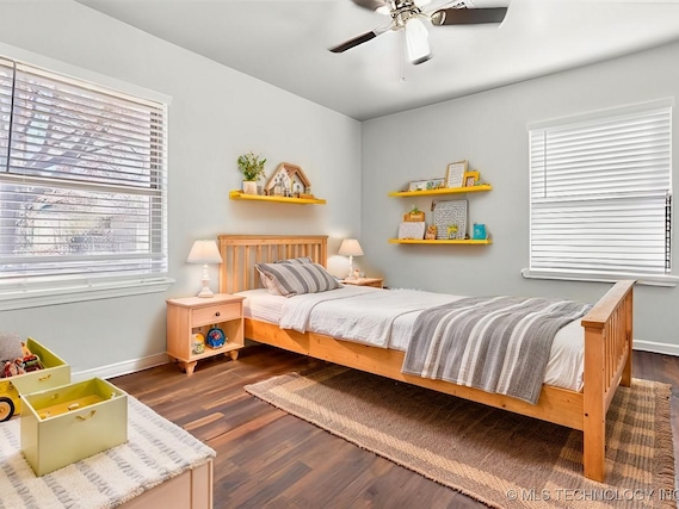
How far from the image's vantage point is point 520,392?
1786 millimetres

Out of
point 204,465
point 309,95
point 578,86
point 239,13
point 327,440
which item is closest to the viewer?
point 204,465

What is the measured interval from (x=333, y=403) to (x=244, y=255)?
1874 millimetres

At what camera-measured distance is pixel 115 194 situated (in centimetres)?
292

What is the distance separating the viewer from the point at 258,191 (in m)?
3.83

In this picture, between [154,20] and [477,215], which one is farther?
[477,215]

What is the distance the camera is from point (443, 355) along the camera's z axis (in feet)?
6.80

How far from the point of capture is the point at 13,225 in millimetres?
2422

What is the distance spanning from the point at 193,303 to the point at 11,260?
3.77 feet

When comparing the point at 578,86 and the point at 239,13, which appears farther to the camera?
the point at 578,86

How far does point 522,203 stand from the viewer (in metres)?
3.99

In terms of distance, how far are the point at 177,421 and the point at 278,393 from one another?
647 millimetres

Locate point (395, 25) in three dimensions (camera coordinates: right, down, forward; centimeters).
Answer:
(36, -149, 250)

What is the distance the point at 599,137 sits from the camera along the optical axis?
3.58m

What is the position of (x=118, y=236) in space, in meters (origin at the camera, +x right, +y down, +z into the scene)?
(-1.67, -0.14, 2.92)

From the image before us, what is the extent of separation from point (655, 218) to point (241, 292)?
3.73 m

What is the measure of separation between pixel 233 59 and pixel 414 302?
104 inches

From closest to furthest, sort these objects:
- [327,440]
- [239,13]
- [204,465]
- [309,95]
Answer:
[204,465] < [327,440] < [239,13] < [309,95]

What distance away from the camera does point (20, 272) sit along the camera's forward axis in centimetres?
246

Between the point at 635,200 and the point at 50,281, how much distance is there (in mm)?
4670

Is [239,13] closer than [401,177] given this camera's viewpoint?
Yes

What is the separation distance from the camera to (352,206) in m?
5.15

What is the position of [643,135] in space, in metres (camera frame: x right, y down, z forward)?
(2.67, -1.05, 3.38)
